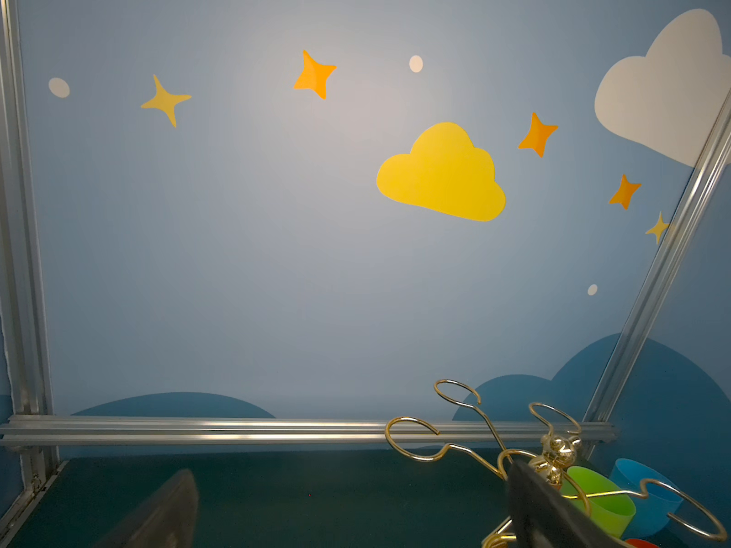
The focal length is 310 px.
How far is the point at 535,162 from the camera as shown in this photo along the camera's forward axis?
601 millimetres

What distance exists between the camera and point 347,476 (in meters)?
0.549

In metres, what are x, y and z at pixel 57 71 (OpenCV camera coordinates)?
(-0.386, -0.236, 0.391)

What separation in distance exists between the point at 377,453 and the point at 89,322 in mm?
566

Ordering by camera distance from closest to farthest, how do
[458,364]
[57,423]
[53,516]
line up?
[53,516] → [57,423] → [458,364]

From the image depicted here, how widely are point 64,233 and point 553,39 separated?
79.8 centimetres

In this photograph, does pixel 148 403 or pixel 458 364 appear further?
pixel 458 364

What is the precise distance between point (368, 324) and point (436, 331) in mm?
150

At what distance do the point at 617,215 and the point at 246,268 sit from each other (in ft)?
2.465

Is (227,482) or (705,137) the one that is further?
(705,137)

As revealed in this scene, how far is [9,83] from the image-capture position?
1.225 ft

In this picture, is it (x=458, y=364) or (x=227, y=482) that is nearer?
(x=227, y=482)

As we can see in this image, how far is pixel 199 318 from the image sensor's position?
49.7 cm

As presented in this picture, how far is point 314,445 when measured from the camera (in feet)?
1.786

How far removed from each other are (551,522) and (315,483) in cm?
55.6

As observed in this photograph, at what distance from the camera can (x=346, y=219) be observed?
52.6cm

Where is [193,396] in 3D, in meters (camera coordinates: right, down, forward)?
(-0.311, 0.207, 0.522)

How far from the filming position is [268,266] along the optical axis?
1.667ft

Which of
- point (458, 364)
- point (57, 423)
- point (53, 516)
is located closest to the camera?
point (53, 516)

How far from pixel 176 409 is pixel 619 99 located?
957 mm

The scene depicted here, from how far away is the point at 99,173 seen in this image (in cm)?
42.1

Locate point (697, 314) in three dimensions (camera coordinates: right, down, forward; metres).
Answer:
(0.703, 0.083, 0.691)

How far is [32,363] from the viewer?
0.431 m
